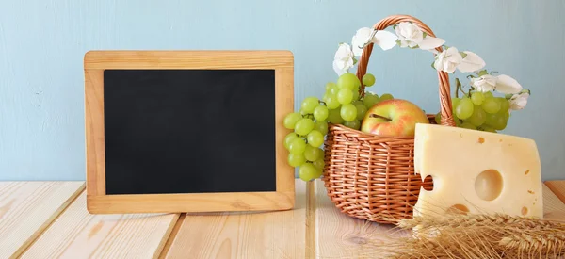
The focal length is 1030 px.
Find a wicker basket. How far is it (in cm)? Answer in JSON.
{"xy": [378, 158], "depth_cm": 113.3}
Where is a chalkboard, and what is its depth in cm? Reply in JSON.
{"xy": [187, 130], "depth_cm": 119.9}
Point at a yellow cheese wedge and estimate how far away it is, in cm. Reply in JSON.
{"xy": [477, 172], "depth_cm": 109.8}
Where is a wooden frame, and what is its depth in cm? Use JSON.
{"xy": [185, 62], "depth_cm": 119.6}
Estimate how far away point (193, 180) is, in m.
1.21
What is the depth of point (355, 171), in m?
1.15
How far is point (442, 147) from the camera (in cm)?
109.0
